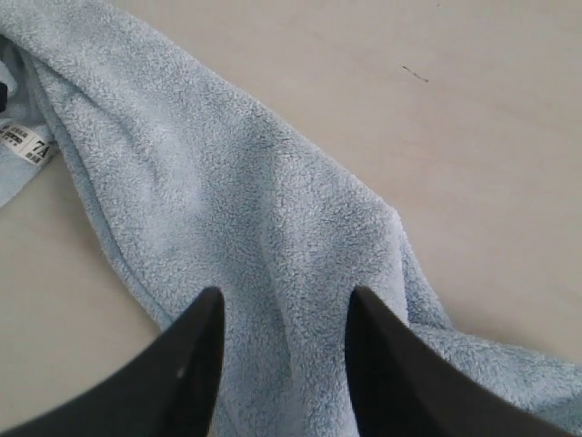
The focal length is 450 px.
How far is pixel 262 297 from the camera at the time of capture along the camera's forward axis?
0.904ft

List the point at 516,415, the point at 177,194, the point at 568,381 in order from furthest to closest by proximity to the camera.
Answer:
the point at 177,194, the point at 568,381, the point at 516,415

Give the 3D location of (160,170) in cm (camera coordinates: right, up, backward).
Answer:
(-8.6, 1.8, -30.0)

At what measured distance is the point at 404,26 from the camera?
0.347 metres

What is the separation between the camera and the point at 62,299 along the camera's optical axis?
0.327 m

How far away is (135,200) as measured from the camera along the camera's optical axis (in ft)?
0.968

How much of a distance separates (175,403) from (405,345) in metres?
0.044

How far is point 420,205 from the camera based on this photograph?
0.979ft

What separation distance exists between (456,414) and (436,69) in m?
0.303

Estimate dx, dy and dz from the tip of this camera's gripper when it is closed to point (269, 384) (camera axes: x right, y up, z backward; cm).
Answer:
(-1.1, -7.5, -13.9)

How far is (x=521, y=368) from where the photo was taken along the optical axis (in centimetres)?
24.6

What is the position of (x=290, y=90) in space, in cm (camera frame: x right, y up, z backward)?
(0.1, 8.2, -34.3)

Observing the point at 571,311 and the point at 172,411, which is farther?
the point at 571,311

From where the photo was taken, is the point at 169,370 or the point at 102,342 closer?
the point at 169,370

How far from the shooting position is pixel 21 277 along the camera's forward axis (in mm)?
337

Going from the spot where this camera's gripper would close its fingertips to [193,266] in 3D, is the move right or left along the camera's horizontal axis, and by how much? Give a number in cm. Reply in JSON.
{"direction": "left", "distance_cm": 6.1}

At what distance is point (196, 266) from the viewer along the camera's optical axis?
0.945ft

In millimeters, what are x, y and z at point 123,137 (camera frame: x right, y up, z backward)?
(-113, 41, -308)

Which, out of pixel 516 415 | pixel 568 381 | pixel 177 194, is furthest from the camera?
pixel 177 194

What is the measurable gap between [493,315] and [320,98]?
0.613 ft

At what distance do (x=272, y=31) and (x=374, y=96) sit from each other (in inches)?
4.02

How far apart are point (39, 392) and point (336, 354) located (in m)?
0.223

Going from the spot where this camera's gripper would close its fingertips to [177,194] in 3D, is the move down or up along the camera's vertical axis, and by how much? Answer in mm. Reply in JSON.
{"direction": "up", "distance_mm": 34}

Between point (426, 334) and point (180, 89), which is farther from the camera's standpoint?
point (180, 89)

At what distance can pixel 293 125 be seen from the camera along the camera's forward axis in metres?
0.331

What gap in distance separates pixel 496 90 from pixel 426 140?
0.061 meters

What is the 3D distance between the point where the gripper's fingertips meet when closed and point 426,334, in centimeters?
16.5
